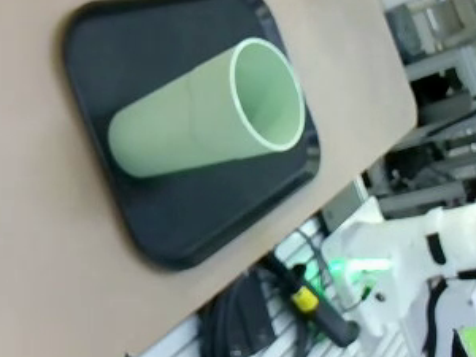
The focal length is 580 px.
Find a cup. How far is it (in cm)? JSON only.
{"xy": [234, 107], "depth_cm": 39.4}
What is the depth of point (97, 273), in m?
0.458
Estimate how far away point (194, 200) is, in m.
0.566
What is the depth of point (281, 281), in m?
0.849
